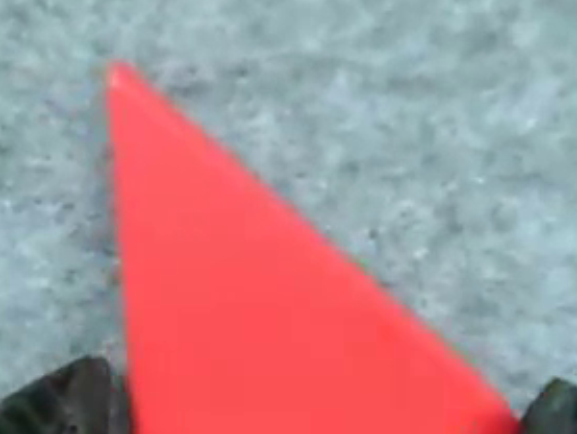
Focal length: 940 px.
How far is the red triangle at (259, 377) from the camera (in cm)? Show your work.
Physical size ≈ 3.9 cm
Endpoints: (132, 388), (462, 362)
Apparent size = √((462 − 132)² + (388 − 362)²) = 331 px
Distance = focal length × physical size ÷ apparent size = 940 × 3.9 ÷ 331 = 11.1 cm
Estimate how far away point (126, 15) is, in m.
0.108
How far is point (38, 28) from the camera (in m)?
0.108
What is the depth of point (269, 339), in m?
0.110
